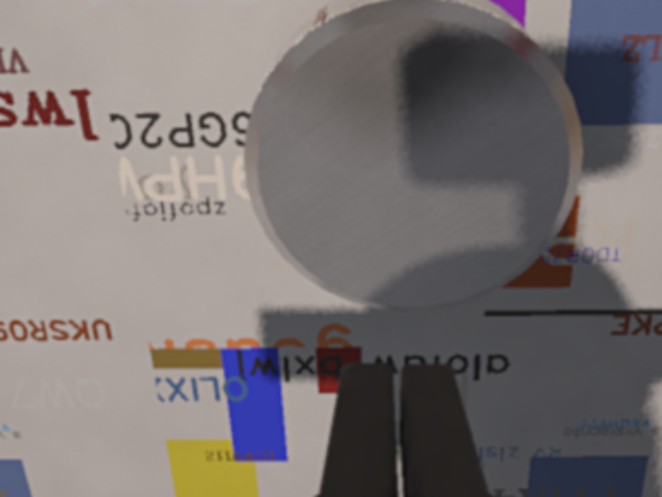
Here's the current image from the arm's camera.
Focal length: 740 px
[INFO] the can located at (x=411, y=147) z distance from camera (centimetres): 17.6
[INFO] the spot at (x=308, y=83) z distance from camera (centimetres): 17.0
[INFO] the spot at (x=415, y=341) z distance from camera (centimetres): 24.6
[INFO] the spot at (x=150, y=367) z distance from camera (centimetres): 25.7
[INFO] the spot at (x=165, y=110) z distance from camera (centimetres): 21.2
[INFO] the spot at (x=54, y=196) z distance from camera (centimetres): 22.8
